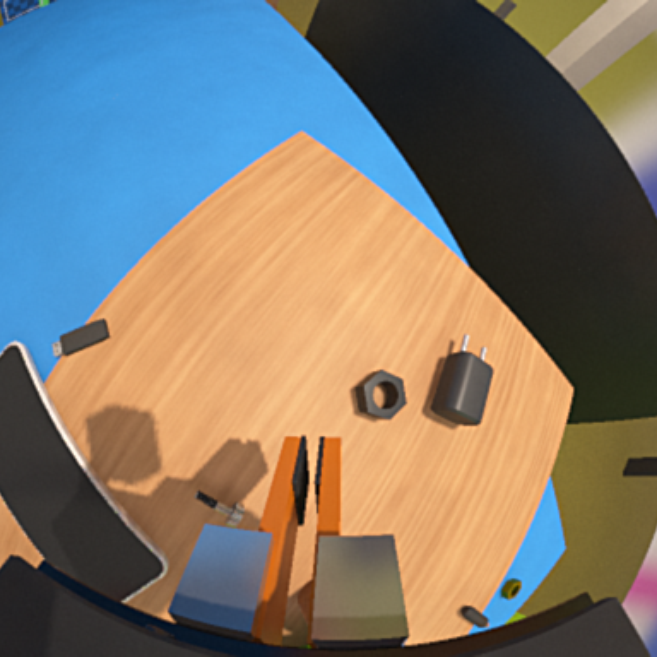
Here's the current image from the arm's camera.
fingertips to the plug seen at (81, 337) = 13.9 cm
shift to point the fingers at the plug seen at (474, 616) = Right: 11.7 cm, down: 19.9 cm
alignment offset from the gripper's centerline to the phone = Left: 14.4 cm, down: 3.6 cm
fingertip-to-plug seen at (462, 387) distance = 11.6 cm
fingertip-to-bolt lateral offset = Left: 4.7 cm
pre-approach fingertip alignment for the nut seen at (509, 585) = Right: 16.1 cm, down: 20.5 cm
